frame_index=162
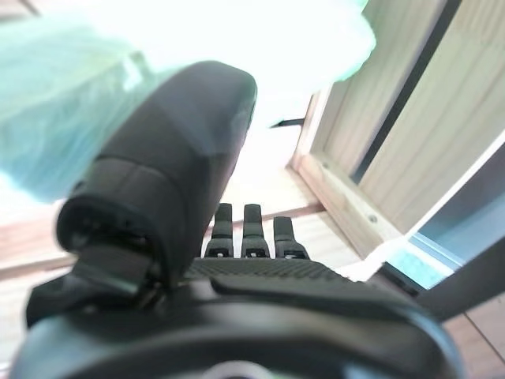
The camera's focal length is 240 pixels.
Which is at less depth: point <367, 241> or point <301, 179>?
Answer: I'd say point <367, 241>.
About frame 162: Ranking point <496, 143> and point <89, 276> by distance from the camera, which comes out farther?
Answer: The more distant is point <496, 143>.
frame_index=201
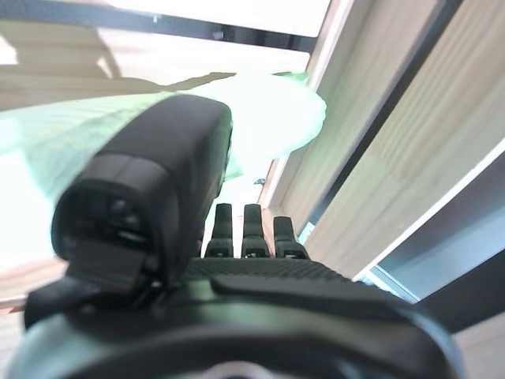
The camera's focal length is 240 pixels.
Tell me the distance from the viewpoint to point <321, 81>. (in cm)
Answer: Close to 19.8 cm.
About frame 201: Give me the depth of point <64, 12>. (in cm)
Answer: 13.7 cm or so.
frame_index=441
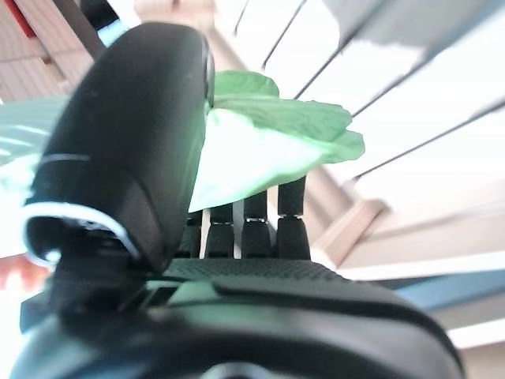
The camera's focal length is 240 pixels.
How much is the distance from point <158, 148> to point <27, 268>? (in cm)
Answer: Around 47.3 cm.
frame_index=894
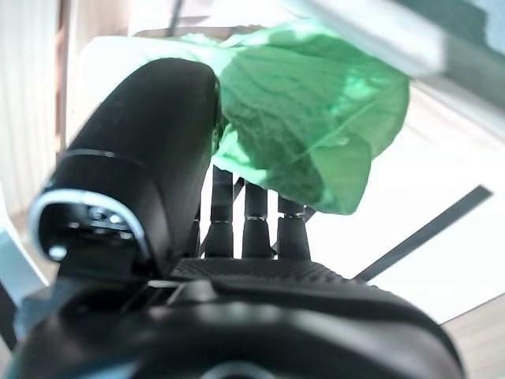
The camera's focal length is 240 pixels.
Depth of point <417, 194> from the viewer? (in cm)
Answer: The depth is 18.5 cm.
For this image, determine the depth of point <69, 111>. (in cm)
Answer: Estimated at 28.9 cm.
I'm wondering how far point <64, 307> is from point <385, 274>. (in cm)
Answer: Looks like 25.3 cm.
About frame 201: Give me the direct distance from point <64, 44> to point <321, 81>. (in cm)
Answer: Looks like 18.3 cm.
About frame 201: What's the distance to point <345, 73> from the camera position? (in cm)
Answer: Maybe 19.0 cm.
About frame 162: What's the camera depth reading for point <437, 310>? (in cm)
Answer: About 21.4 cm.
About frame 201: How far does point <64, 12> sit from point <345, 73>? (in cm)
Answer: Straight line: 19.4 cm.
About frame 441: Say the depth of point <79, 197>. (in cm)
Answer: I'd estimate 4.8 cm.
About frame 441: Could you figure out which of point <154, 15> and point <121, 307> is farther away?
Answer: It would be point <154, 15>.
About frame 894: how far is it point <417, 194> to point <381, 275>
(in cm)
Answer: The distance is about 8.6 cm.
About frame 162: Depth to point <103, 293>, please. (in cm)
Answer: Approximately 4.7 cm.
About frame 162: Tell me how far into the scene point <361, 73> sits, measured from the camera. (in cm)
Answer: About 19.5 cm.
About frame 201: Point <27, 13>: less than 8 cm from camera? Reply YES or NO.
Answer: NO
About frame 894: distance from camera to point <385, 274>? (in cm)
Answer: Depth: 22.2 cm.
